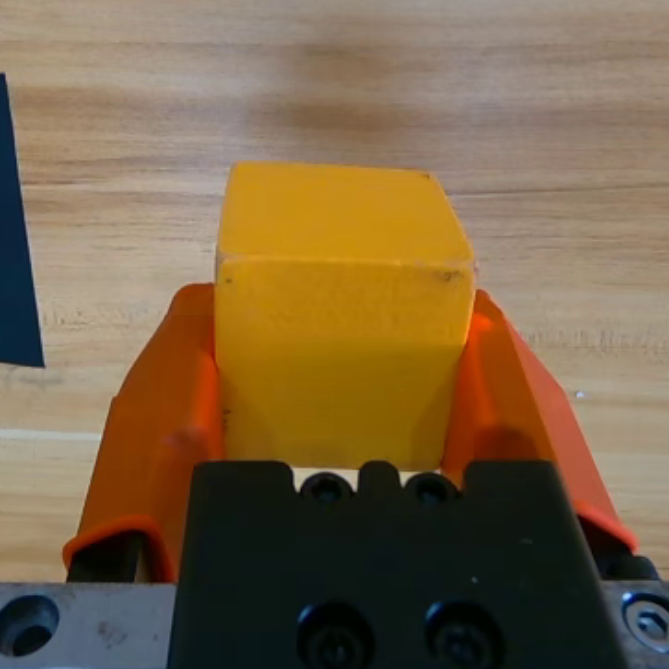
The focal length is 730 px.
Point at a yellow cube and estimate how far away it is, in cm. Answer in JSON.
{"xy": [343, 268], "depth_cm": 11.0}
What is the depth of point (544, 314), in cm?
23.7
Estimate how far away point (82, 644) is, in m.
0.07
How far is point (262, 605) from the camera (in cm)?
6.7
